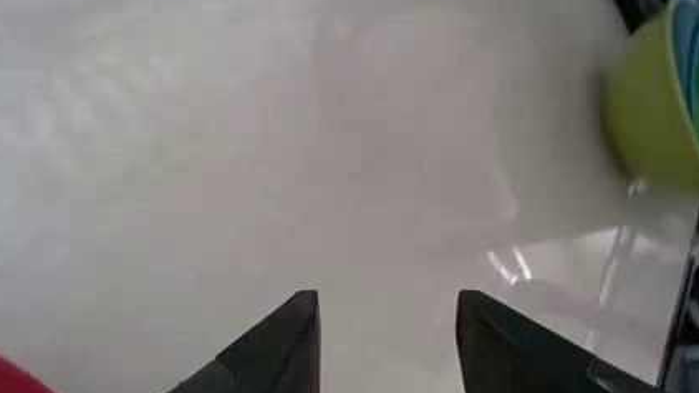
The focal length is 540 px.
Of pixel (290, 219) and the big lime green bowl located at (650, 108), the lower depth value goes to pixel (290, 219).
The estimated depth of pixel (247, 269) from the camera is 9.0 in.
Along the camera's viewing axis, pixel (338, 73) is 11.5 in out.
The camera sees pixel (459, 179) at a depth of 13.5 in.
The picture puts pixel (486, 228) at a depth of 13.9 in.
